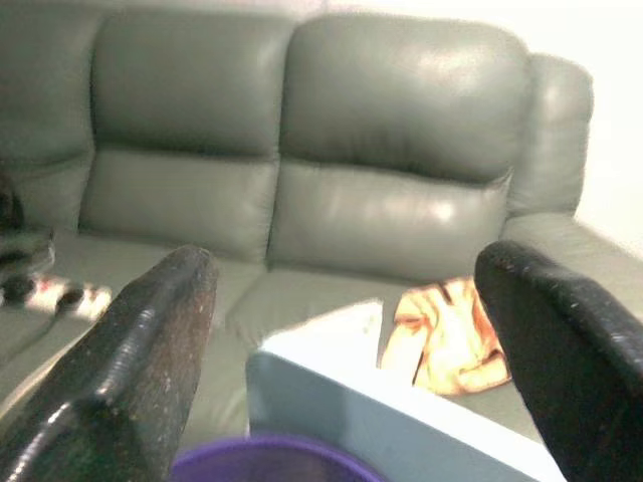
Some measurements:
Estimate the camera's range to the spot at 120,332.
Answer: 2.4 inches
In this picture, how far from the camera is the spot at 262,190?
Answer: 38.5 inches
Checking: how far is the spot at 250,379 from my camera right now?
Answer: 16.6 inches
